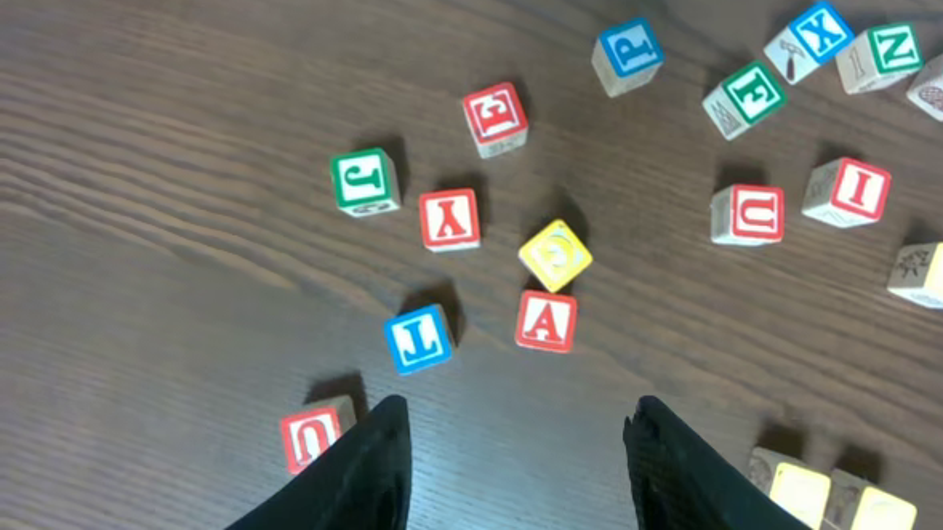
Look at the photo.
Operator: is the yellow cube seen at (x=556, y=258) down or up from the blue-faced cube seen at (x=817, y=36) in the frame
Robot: down
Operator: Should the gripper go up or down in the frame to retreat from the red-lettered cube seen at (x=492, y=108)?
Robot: down
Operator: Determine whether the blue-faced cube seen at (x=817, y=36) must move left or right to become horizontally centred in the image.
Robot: left
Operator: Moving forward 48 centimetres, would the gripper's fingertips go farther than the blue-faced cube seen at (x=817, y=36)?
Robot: yes
